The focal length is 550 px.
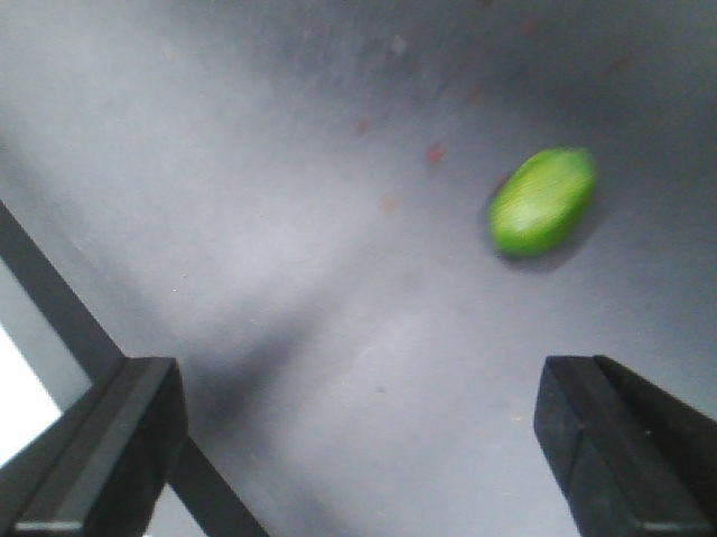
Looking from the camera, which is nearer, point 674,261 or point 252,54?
point 674,261

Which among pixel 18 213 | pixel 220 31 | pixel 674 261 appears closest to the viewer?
pixel 674 261

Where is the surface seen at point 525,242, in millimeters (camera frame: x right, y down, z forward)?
(106, -4, 350)

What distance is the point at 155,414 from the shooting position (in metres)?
0.097

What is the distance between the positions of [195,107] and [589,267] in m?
0.343

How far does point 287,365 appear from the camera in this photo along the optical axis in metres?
0.387

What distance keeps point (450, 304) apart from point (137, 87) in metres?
0.340

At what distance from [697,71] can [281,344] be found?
37.1cm

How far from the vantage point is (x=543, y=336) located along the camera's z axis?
36.7 centimetres

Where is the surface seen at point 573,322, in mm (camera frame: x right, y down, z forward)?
(142, 49, 367)

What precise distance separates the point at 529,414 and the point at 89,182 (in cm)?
38.9

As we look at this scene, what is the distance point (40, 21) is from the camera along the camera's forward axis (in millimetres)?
546

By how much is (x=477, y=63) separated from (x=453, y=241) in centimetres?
15.7

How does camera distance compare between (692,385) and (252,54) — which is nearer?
(692,385)

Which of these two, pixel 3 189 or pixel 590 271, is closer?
pixel 590 271

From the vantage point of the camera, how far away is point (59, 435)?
0.088 meters

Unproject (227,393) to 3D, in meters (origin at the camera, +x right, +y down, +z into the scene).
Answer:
(-0.090, 0.100, 0.384)

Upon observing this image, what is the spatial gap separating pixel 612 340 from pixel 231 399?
256mm

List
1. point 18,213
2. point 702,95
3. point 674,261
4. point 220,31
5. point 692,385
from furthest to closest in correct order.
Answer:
point 220,31
point 18,213
point 702,95
point 674,261
point 692,385

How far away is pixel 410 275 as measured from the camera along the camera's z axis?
397 mm

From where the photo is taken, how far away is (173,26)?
1.697 ft

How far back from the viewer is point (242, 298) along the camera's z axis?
411mm

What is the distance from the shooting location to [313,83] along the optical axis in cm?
46.8
